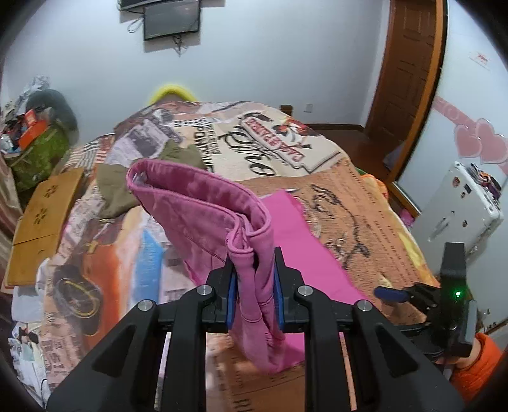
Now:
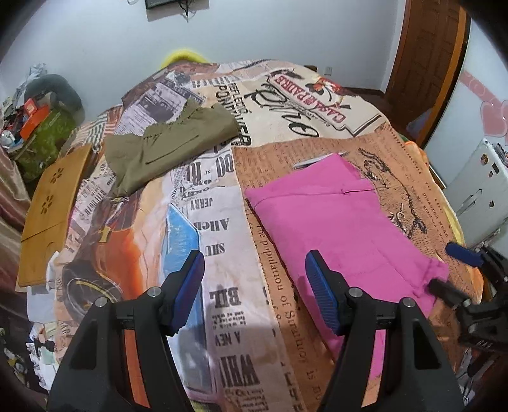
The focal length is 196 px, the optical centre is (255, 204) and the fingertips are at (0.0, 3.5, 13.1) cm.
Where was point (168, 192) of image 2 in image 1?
[145, 217]
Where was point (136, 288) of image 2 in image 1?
[114, 291]
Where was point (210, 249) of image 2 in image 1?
[171, 261]
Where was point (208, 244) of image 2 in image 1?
[170, 258]
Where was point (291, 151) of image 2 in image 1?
[248, 189]
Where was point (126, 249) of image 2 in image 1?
[108, 259]
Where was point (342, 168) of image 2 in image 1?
[287, 203]
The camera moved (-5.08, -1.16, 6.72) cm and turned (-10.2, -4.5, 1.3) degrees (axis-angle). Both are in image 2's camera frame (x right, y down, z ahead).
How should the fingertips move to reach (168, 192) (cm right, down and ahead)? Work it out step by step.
In image 1: (145, 217)
Lens distortion: too large to triangulate
Estimated depth ~ 30.2 cm
Right of the camera ~ -14.4 cm
Down from the camera ~ -2.0 cm
From the fingertips = (right, down, depth) - fingertips = (-14.4, -2.0, 30.2) - (0.0, 3.5, 13.1) = (-14.4, -5.5, 17.1) cm
Between the fingers? no
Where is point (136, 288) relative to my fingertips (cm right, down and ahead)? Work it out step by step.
In image 1: (114, 291)
Lens distortion: too large to triangulate
Estimated depth ~ 20.1 cm
Right of the camera ~ -15.4 cm
Down from the camera ~ 11.0 cm
From the fingertips = (right, down, depth) - fingertips = (-15.4, 11.0, 20.1) - (0.0, 3.5, 13.1) = (-15.4, 7.5, 7.0) cm
Between the fingers? no
